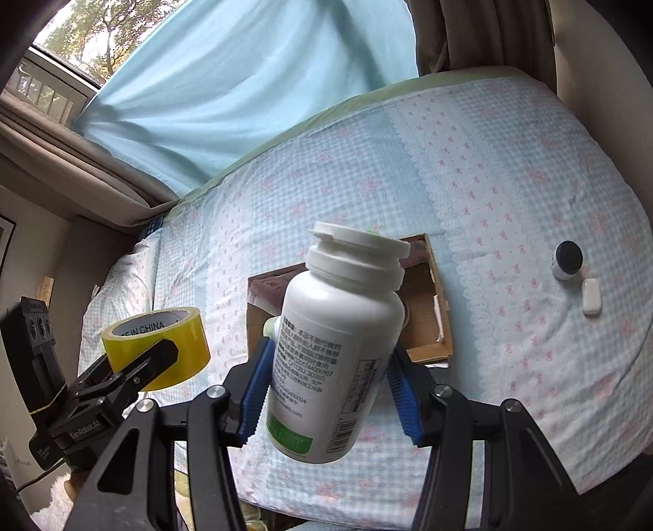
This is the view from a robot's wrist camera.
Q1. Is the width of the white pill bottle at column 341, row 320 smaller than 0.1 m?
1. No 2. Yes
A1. 2.

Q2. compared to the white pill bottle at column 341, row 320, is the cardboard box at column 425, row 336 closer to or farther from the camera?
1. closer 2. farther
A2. 2.

